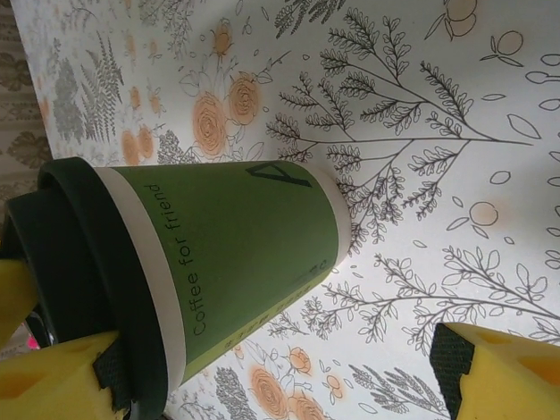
Prompt: Please report the distance between the lens and the green cup at (244, 254).
Response: approx. 11.0 cm

Prompt: Please report the distance between the lens and the spot at (482, 175).
Response: approx. 11.9 cm

Prompt: Please report the distance between the lens and the spot at (370, 25).
Response: approx. 13.6 cm

Prompt: Please report the distance between the lens and the spot at (422, 130).
Response: approx. 13.1 cm

Prompt: Please report the distance between the lens and the spot at (522, 392).
Response: approx. 6.1 cm

Prompt: Please report the distance between the lens and the spot at (248, 129).
Response: approx. 20.4 cm

Prompt: Which of these two is further from the camera: the spot at (55, 149), the spot at (290, 373)?
Response: the spot at (55, 149)

